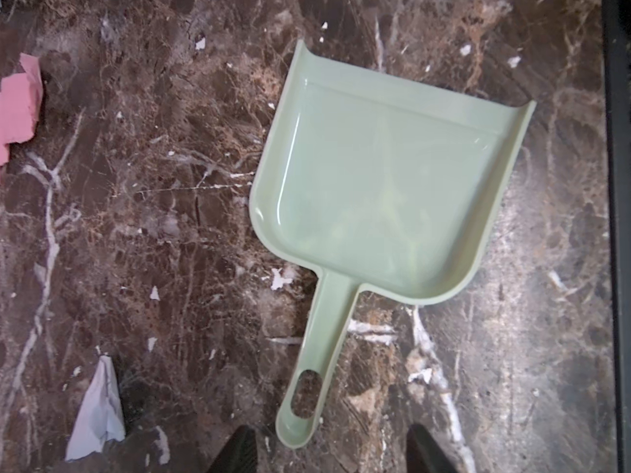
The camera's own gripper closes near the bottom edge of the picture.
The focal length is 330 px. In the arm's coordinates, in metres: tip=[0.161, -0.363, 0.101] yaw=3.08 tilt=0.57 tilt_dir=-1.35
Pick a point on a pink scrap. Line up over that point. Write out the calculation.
Pink scrap: at (4, 125)
Spot straight below the gripper: (353, 365)
Error right in the image ~ -0.230 m
Error up in the image ~ 0.141 m
Image right, in the arm's axes = (cos(yaw), sin(yaw)) = (cos(3.08), sin(3.08)) = (-0.998, 0.062)
Image up, in the arm's axes = (-sin(yaw), cos(yaw)) = (-0.062, -0.998)
Move = error right * image right + error up * image up = -0.230 * (-0.998, 0.062) + 0.141 * (-0.062, -0.998) = (0.221, -0.155) m
Goal = tip + move = (0.161, -0.363) + (0.221, -0.155) = (0.382, -0.518) m
Distance to move = sqrt(0.221**2 + (-0.155)**2) = 0.270 m
Lined up before moving (within 0.02 m)? 0.270 >= 0.02, so no
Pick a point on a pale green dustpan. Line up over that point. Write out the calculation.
Pale green dustpan: at (384, 170)
Spot straight below the gripper: (353, 365)
Error right in the image ~ 0.019 m
Error up in the image ~ 0.102 m
Image right, in the arm's axes = (cos(yaw), sin(yaw)) = (cos(3.08), sin(3.08)) = (-0.998, 0.062)
Image up, in the arm's axes = (-sin(yaw), cos(yaw)) = (-0.062, -0.998)
Move = error right * image right + error up * image up = 0.019 * (-0.998, 0.062) + 0.102 * (-0.062, -0.998) = (-0.025, -0.101) m
Goal = tip + move = (0.161, -0.363) + (-0.025, -0.101) = (0.136, -0.464) m
Distance to move = sqrt((-0.025)**2 + (-0.101)**2) = 0.104 m
Lined up before moving (within 0.02 m)? 0.104 >= 0.02, so no
